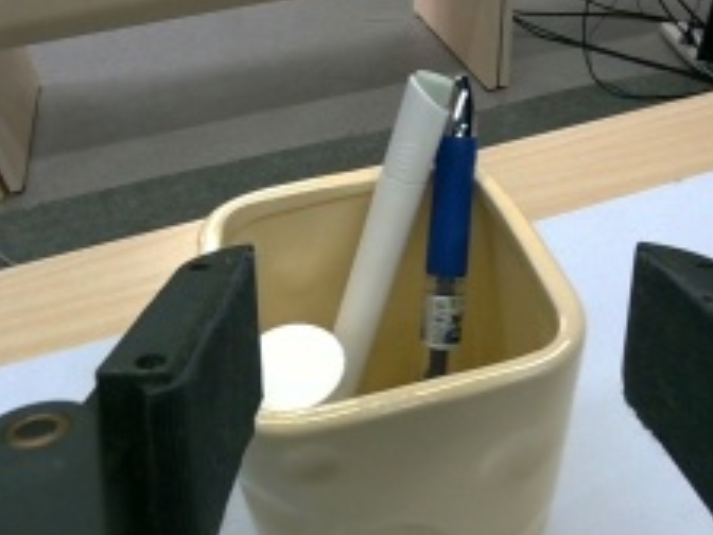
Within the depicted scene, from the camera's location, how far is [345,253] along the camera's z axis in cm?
20.9

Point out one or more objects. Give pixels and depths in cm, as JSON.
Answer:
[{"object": "white round cap", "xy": [300, 367], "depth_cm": 16.7}, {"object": "white marker", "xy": [389, 224], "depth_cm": 18.8}, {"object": "blue pen", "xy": [447, 205], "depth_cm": 18.5}]

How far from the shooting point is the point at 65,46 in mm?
2285

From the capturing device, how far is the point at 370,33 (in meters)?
2.15

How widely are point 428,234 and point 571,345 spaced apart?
6.7cm

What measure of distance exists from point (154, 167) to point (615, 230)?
153.0 cm

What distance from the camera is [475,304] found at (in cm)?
20.2

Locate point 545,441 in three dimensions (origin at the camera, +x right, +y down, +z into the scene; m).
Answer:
(0.044, 0.040, 0.158)

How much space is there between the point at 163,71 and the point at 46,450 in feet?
7.17

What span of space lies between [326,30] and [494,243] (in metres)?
2.15

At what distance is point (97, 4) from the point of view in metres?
1.45

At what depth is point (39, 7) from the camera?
1.43m

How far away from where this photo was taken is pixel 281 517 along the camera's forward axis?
158 mm

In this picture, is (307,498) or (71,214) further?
(71,214)

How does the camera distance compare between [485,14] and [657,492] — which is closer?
[657,492]

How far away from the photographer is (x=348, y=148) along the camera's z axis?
1699 mm

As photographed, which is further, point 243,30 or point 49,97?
point 243,30

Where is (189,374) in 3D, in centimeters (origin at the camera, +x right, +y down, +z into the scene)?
(-1.7, 1.1, 7.1)
